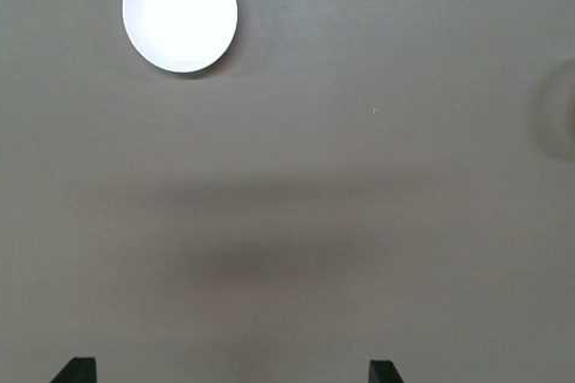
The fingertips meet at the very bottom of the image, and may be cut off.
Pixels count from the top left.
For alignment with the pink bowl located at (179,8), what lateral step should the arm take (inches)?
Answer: 3.3 inches left, more or less.
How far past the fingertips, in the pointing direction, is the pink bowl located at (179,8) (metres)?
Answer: The pink bowl located at (179,8) is 0.368 metres ahead.
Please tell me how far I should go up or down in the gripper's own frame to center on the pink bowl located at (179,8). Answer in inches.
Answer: The TCP, moving up or down in the gripper's own frame to center on the pink bowl located at (179,8), needs to go 9.3 inches up.
